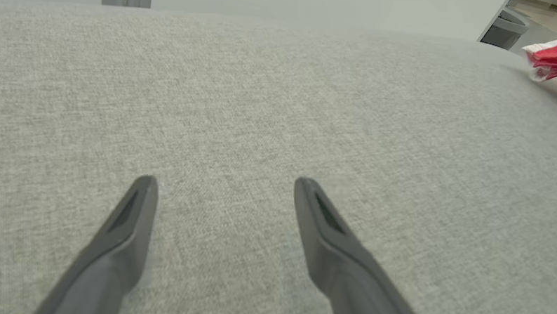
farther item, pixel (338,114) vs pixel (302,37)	pixel (302,37)
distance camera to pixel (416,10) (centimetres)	86.5
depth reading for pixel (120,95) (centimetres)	14.4
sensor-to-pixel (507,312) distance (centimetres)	13.2
